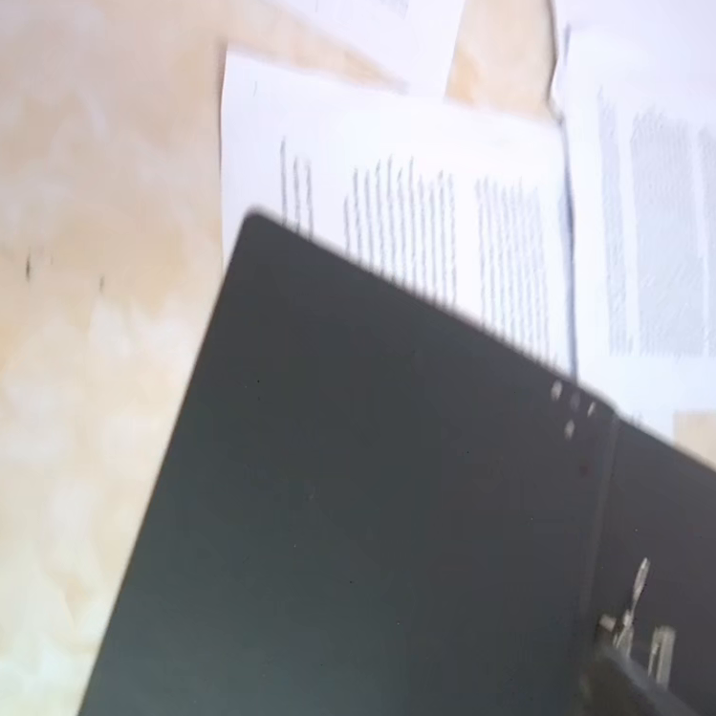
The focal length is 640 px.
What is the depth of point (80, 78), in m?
0.241
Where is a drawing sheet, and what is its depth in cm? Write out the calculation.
Pixel: (705, 324)
Edges: (696, 88), (709, 409)
Span in the image = sqrt((709 - 696)^2 + (409 - 88)^2) = 321 px
Physical span ≈ 19.6 cm
Depth = focal length * physical span / span in the image = 640 * 19.6 / 321 = 39.1 cm
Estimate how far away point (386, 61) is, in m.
0.309
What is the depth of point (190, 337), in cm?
25.3
